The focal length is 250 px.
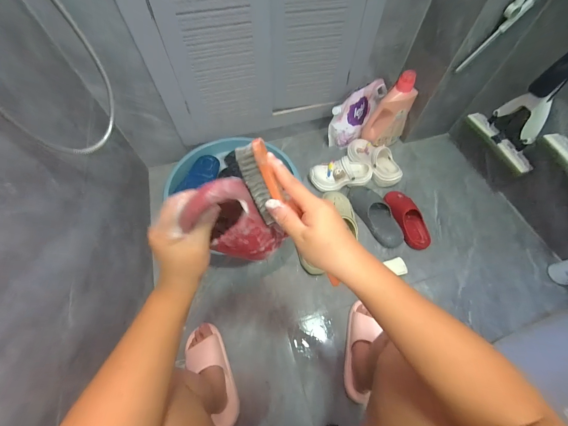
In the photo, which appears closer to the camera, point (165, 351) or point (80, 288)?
point (165, 351)

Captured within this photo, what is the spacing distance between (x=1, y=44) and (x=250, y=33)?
575mm

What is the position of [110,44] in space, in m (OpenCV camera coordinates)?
(-0.468, -0.453, 0.665)

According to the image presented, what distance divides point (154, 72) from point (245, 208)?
28.77 inches

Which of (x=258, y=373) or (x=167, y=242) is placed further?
(x=258, y=373)

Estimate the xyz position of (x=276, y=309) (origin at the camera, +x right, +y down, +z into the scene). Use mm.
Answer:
(-24, 325, 826)

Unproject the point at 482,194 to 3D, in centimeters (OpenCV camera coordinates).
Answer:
(85.2, -8.0, 105.9)

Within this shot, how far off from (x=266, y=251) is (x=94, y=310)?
1.483 feet

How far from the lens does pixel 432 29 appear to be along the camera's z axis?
0.899m

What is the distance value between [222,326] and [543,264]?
1.168 meters

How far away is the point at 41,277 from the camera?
427 millimetres

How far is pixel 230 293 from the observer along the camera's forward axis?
2.728 ft

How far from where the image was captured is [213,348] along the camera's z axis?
2.350 feet

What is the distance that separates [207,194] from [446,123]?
1.346 meters

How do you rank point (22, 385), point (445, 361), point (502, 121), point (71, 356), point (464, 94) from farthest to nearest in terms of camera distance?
point (464, 94)
point (502, 121)
point (71, 356)
point (22, 385)
point (445, 361)

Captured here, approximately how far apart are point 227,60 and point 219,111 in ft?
0.573

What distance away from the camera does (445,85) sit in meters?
0.924

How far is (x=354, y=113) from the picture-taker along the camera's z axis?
1048 mm

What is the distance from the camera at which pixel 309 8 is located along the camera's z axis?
30.63 inches

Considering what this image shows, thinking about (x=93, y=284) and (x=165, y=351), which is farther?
(x=93, y=284)

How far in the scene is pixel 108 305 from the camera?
21.96 inches

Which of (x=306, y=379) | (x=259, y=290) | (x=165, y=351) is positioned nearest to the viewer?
(x=165, y=351)

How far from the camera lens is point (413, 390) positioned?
336 millimetres
